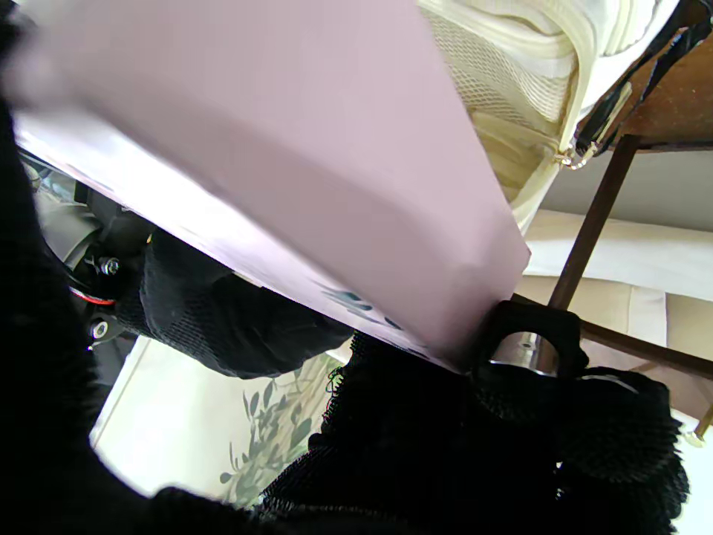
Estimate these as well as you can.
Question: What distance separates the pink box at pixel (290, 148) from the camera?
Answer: 0.063 meters

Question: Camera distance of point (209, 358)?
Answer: 0.204 meters

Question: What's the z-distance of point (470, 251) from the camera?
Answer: 0.096 meters

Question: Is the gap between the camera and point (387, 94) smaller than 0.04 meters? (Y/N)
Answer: N

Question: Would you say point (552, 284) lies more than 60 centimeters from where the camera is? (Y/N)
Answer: N

